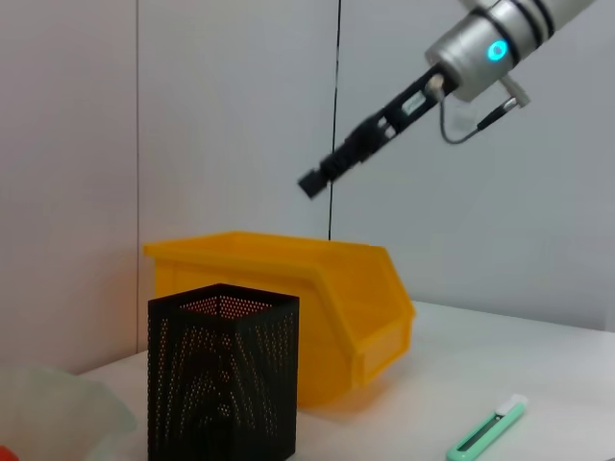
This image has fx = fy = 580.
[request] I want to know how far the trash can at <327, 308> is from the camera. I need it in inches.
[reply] 17.6in
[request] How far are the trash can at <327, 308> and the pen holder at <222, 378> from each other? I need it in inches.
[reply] 5.0in
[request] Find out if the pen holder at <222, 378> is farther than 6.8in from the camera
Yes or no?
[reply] yes
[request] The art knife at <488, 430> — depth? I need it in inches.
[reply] 17.1in
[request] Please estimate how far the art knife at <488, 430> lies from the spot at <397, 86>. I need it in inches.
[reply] 22.0in
